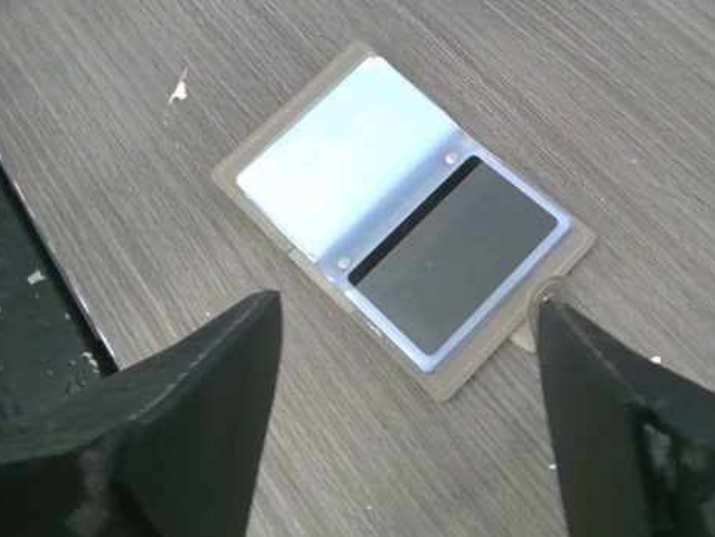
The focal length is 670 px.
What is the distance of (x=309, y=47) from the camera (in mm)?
366

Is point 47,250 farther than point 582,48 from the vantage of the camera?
Yes

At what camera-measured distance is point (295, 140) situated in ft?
1.070

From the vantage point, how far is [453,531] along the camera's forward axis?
0.273 metres

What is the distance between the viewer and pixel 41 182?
0.368m

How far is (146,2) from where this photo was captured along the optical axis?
0.398m

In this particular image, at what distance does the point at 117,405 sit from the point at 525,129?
0.904 feet

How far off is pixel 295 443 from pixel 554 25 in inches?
9.70

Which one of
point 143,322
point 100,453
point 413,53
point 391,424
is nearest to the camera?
point 100,453

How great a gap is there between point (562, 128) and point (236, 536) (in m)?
0.261

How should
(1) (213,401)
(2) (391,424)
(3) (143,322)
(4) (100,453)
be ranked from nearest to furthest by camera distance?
1. (4) (100,453)
2. (1) (213,401)
3. (2) (391,424)
4. (3) (143,322)

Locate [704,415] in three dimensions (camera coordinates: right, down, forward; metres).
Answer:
(0.043, 0.018, 0.080)

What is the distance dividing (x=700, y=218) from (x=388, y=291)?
0.482 feet

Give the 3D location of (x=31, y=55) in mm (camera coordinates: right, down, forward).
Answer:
(-188, -124, 399)

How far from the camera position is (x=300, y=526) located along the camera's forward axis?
286mm

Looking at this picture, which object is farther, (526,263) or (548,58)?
(548,58)

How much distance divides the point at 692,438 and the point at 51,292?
33.0cm

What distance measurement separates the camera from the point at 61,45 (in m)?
0.398

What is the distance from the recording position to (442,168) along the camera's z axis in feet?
1.028

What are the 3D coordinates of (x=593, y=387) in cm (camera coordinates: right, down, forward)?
(3.6, 1.8, 10.1)

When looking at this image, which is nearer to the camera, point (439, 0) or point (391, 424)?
point (391, 424)

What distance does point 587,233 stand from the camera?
0.981ft

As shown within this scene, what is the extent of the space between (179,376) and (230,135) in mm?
273
